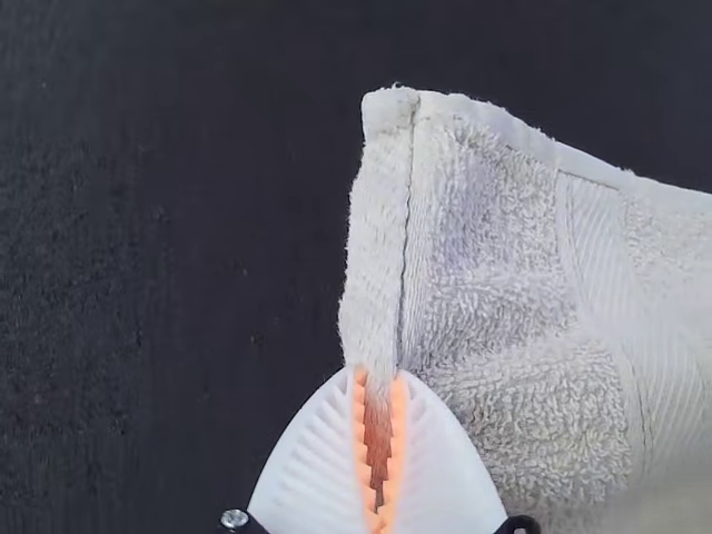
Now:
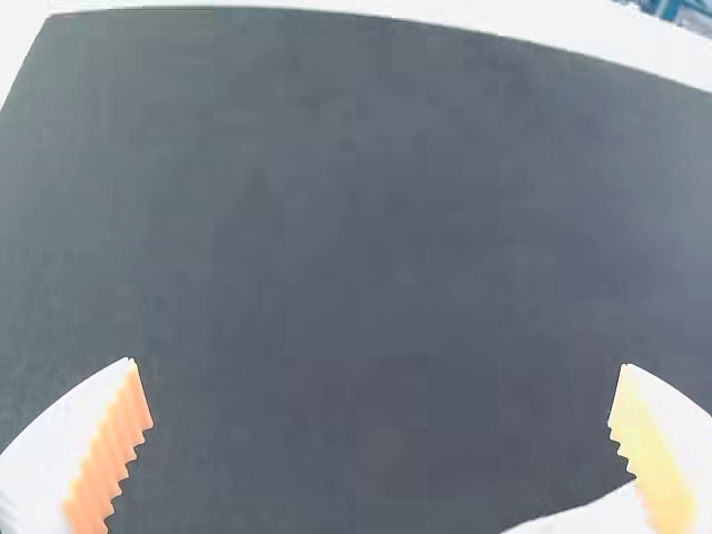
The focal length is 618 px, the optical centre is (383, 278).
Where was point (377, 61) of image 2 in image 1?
out of view
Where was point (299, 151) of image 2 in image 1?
out of view
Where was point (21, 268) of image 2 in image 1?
out of view
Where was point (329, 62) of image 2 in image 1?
out of view
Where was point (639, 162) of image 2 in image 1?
out of view
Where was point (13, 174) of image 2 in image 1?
out of view
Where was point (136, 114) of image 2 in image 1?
out of view
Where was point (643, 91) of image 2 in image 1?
out of view
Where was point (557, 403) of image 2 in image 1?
out of view
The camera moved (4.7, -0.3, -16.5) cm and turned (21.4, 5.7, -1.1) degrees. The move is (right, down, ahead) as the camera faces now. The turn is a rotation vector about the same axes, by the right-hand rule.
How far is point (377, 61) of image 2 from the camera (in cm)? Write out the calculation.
Same point in image 1: out of view, so can't triangulate
Depth by eye ≈ 58.5 cm
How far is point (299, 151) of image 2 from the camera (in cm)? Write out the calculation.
Same point in image 1: out of view, so can't triangulate
Depth by eye ≈ 47.7 cm
